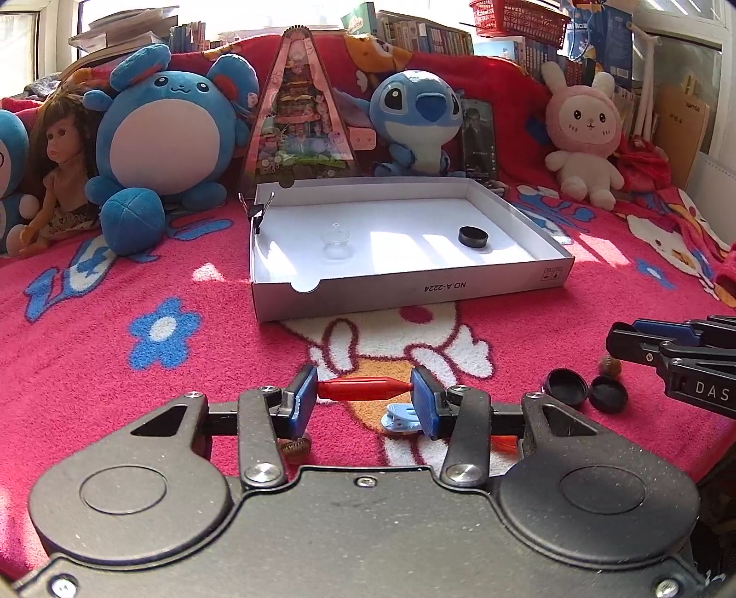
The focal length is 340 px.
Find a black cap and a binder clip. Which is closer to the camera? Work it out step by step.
Black cap: at (474, 237), depth ≈ 36.5 cm
Binder clip: at (257, 212), depth ≈ 32.8 cm
Depths: 32.8 < 36.5
Closer to the camera: binder clip
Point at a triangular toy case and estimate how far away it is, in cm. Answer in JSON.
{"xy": [299, 115], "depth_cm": 42.9}
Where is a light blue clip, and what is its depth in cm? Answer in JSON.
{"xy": [399, 419], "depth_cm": 17.6}
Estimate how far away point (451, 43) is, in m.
0.544
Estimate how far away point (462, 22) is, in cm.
55.4
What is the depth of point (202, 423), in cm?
8.2
